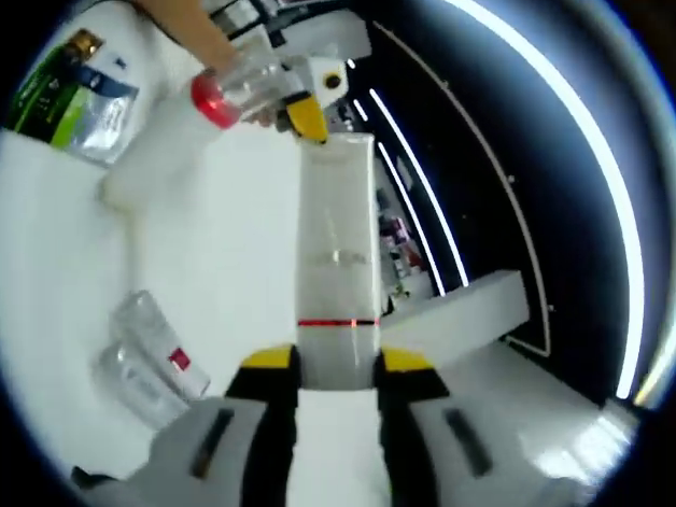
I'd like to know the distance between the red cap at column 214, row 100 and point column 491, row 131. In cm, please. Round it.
301 cm.
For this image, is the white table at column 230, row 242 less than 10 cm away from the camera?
No.
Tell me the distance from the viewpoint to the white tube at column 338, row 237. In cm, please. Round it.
11 cm.
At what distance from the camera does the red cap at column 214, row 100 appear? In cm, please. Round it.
9 cm.
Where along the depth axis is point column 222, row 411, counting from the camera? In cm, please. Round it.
5 cm.
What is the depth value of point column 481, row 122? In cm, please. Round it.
201 cm.
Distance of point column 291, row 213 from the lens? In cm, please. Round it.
55 cm.
